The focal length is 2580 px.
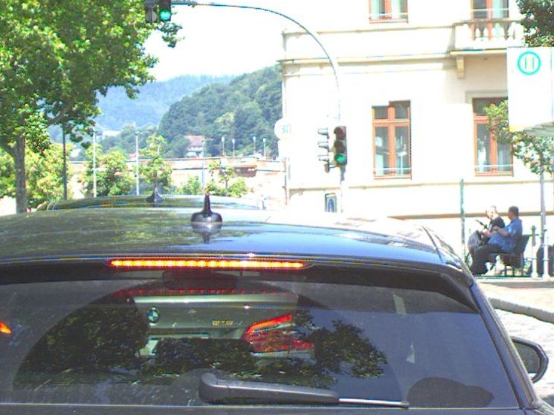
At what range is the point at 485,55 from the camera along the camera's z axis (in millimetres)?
68077

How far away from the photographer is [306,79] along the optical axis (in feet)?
229

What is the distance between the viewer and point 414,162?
69.2 metres

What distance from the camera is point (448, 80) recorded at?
68.9m

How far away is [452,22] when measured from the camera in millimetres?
68875

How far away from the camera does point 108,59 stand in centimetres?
7930

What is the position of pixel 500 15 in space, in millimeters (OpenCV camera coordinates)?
(5952, -5080, 69020)

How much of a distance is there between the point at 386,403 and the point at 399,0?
6439 centimetres

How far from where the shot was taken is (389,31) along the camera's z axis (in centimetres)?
6908

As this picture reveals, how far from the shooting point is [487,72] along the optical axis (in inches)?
2706

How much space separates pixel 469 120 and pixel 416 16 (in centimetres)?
310

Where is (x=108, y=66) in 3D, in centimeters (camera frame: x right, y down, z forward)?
(-519, -430, 7931)

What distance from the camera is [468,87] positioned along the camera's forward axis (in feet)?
226

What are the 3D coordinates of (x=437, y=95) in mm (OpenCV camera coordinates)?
(4284, -2963, 68949)
